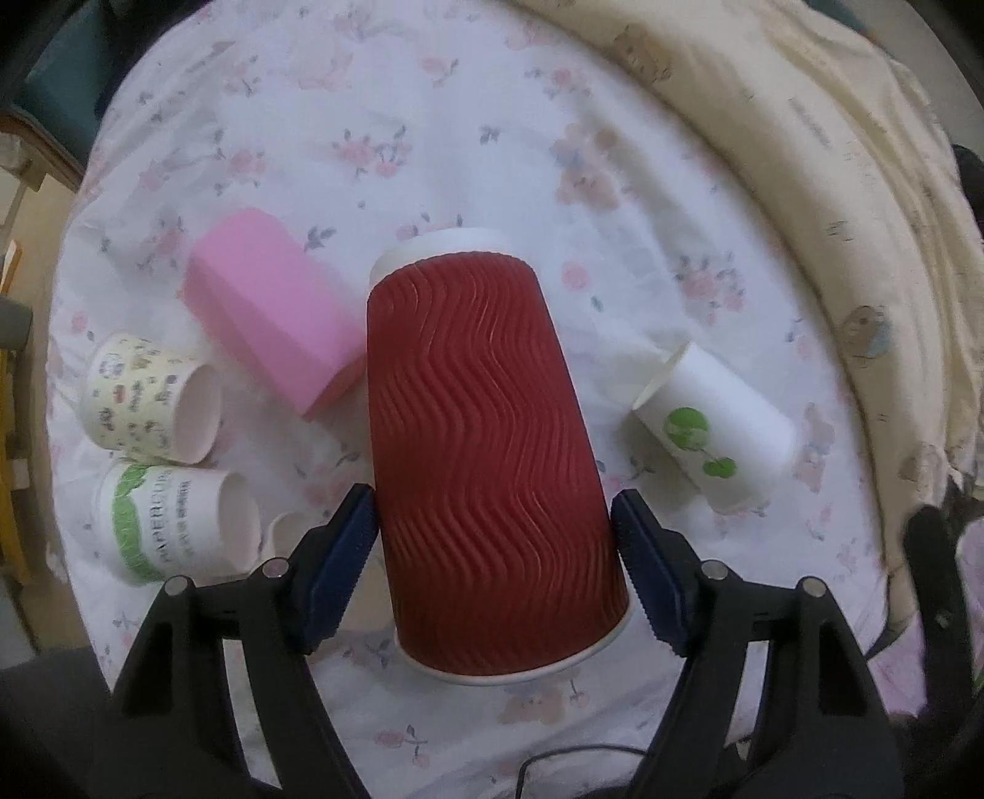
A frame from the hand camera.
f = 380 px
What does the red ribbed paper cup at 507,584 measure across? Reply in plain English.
It's about 62 mm across.
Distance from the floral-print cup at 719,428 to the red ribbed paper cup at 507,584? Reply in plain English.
About 135 mm, straight-line.
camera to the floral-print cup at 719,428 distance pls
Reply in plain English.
Maybe 161 mm.
